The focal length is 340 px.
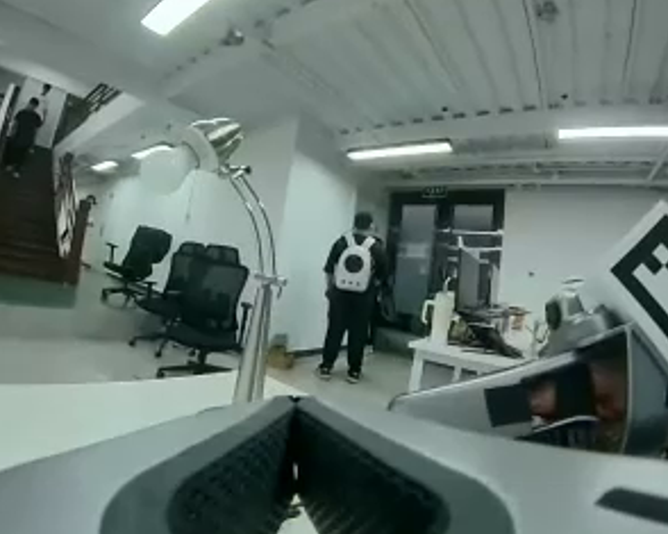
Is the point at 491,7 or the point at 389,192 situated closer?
the point at 491,7

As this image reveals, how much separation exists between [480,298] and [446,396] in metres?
2.437

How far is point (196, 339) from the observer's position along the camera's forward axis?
8.205 ft

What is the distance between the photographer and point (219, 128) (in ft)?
1.141

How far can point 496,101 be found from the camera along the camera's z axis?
2.927 meters

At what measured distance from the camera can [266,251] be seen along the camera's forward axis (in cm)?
348.8

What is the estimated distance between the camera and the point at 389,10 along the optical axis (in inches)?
78.09

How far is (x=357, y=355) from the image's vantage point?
11.158 feet

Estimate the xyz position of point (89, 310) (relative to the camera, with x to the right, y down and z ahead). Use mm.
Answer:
(-2793, 558, 3368)

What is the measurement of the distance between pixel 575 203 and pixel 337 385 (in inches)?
146.94

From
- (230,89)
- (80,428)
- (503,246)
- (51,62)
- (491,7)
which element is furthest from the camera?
(503,246)

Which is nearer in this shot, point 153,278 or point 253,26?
point 253,26

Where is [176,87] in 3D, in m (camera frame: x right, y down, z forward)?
(-1.550, -1.790, 2.896)

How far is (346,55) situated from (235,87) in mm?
1283

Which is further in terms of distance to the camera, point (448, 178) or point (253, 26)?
point (448, 178)

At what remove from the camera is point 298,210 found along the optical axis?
12.110ft

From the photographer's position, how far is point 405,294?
4.983 metres

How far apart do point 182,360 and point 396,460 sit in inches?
129.81

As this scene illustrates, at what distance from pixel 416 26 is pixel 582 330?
2.660m

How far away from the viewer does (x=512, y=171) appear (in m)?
4.213

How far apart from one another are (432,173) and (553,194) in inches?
65.22

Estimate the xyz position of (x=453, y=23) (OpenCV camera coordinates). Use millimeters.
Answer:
(889, -1682, 2038)

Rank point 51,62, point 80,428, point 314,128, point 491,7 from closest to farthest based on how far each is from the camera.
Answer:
point 80,428 < point 491,7 < point 51,62 < point 314,128
